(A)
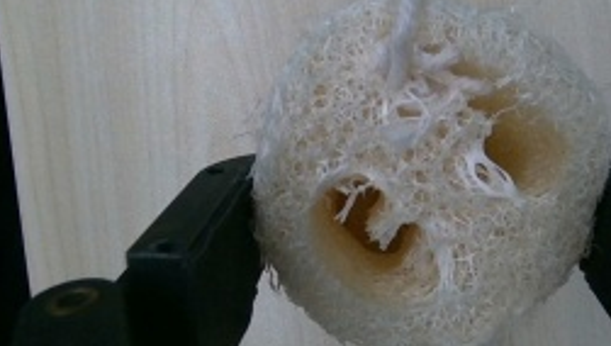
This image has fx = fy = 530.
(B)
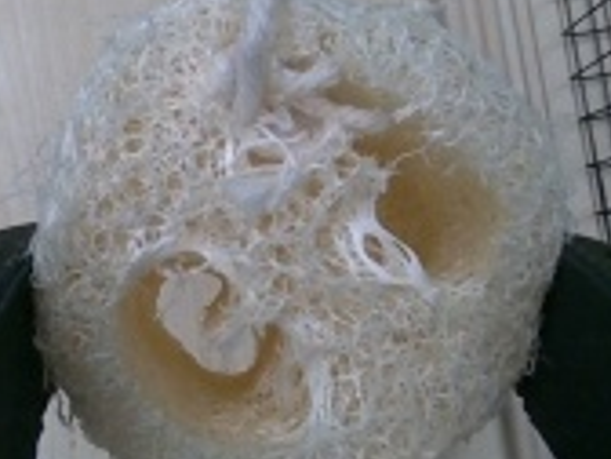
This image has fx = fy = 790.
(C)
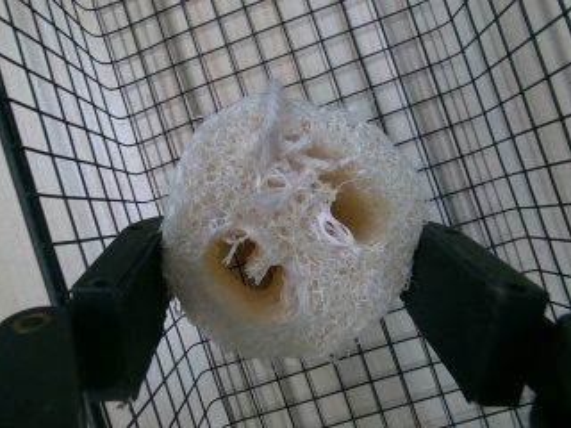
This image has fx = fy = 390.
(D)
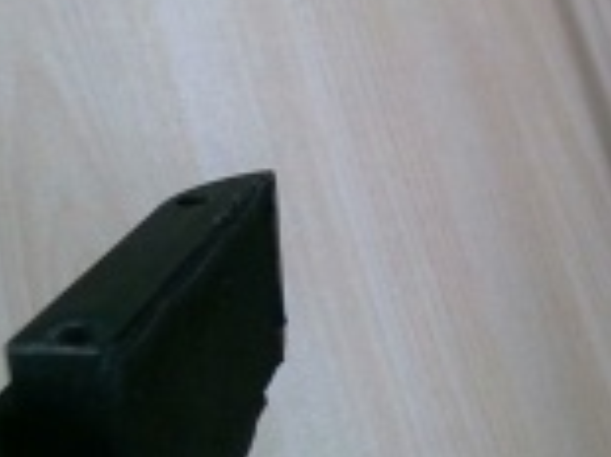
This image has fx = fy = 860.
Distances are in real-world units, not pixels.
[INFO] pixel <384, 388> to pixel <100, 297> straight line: 15 centimetres.
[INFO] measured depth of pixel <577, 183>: 20 centimetres.
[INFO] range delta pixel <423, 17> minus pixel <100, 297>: 14 centimetres.
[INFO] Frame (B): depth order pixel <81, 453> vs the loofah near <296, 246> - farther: Pixel <81, 453>.
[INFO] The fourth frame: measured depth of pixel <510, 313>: 21 centimetres.
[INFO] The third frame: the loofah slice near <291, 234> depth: 8 centimetres.
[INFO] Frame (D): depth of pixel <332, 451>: 22 centimetres.
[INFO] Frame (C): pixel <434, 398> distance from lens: 17 centimetres.
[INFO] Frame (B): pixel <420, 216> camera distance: 9 centimetres.
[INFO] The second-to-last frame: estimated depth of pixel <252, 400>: 17 centimetres.
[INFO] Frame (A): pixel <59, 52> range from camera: 18 centimetres.
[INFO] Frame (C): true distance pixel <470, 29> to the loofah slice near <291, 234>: 14 centimetres.
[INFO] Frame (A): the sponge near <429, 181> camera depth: 8 centimetres.
